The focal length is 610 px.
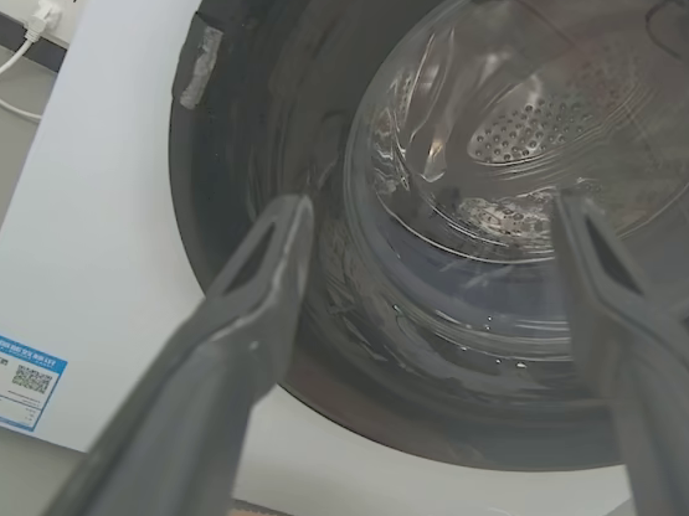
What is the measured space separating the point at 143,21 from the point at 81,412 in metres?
0.372

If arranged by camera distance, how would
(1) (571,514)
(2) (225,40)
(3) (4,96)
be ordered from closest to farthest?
(2) (225,40), (1) (571,514), (3) (4,96)

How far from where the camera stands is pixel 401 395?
1.621 ft

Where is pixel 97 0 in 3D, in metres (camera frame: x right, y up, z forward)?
(-0.142, 0.149, 0.359)

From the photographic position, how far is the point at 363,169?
42.7 centimetres

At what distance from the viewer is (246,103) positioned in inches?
14.10

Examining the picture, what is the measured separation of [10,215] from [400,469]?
40.7 centimetres

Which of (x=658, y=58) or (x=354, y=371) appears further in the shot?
(x=354, y=371)

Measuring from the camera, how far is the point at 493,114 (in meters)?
0.421

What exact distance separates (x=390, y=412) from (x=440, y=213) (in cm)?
16.3

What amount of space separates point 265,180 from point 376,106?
88mm

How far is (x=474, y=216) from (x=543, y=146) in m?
0.078

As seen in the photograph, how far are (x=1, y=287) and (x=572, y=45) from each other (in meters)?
0.456

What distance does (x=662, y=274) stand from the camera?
46.4 cm

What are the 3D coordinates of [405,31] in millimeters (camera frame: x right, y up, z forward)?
(35, 134, 347)

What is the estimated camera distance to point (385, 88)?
392 mm

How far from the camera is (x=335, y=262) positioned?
1.462 feet

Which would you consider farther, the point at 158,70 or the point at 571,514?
the point at 571,514

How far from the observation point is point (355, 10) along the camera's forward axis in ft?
1.086

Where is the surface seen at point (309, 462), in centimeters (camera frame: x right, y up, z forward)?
(-3.0, -19.3, 62.5)

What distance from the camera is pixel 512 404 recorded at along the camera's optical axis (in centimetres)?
49.7

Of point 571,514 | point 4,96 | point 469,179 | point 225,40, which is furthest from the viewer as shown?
point 4,96

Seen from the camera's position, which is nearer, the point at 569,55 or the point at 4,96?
the point at 569,55
